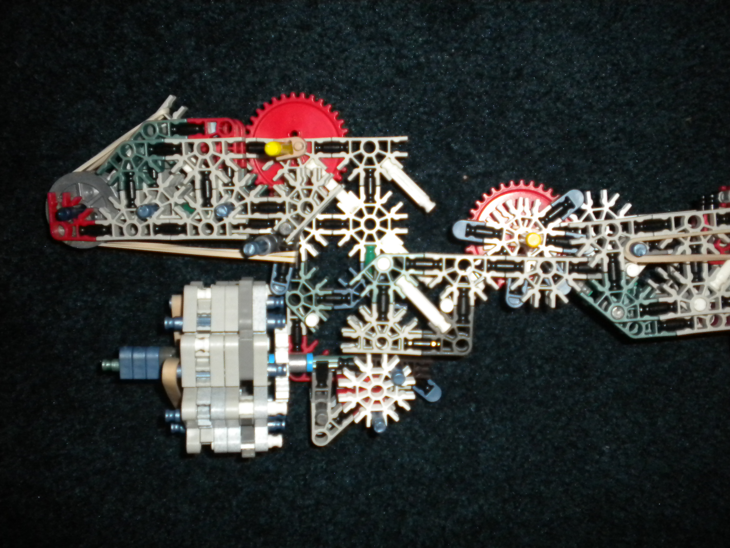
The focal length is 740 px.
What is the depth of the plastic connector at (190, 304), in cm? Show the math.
Edges: (192, 283), (191, 332)
Physical span: about 2.3 cm
Apparent span = sqrt((192 - 191)^2 + (332 - 283)^2) = 49 px
Distance = focal length * physical span / apparent span = 740 * 2.3 / 49 = 34.7 cm
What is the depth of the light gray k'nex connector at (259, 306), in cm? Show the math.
Edges: (260, 281), (260, 331)
Physical span: about 2.3 cm
Apparent span = 331 - 281 = 50 px
Distance = focal length * physical span / apparent span = 740 * 2.3 / 50 = 34.0 cm
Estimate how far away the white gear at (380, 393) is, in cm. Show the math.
Edges: (336, 395), (415, 395)
Physical span: about 3.8 cm
Apparent span = 415 - 336 = 79 px
Distance = focal length * physical span / apparent span = 740 * 3.8 / 79 = 35.6 cm
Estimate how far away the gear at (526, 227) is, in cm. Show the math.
Edges: (484, 249), (576, 249)
Physical span: about 4.3 cm
Apparent span = 576 - 484 = 92 px
Distance = focal length * physical span / apparent span = 740 * 4.3 / 92 = 34.6 cm
